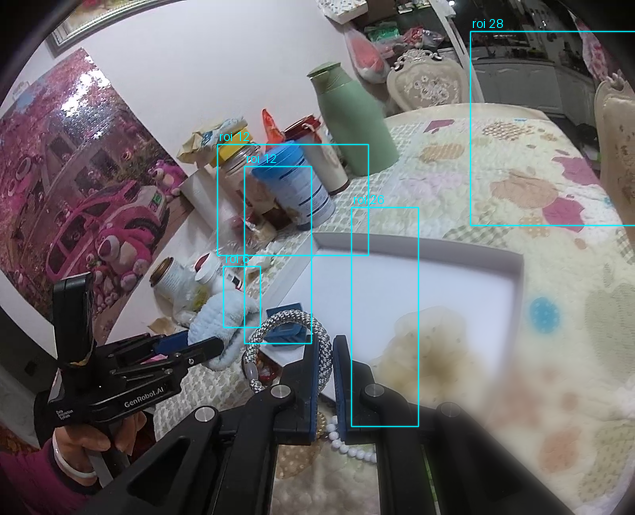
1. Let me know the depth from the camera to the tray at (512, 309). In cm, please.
The depth is 20.0 centimetres.
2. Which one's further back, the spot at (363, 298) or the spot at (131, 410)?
That's the spot at (363, 298).
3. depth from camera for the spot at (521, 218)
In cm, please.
Somewhere near 25.4 centimetres.
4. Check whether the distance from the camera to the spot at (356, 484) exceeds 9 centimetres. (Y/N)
Y
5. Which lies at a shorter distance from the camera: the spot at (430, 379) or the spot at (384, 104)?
The closer one is the spot at (430, 379).
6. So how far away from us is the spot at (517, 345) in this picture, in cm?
Close to 17.7 centimetres.
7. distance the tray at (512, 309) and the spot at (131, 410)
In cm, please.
34.9 centimetres
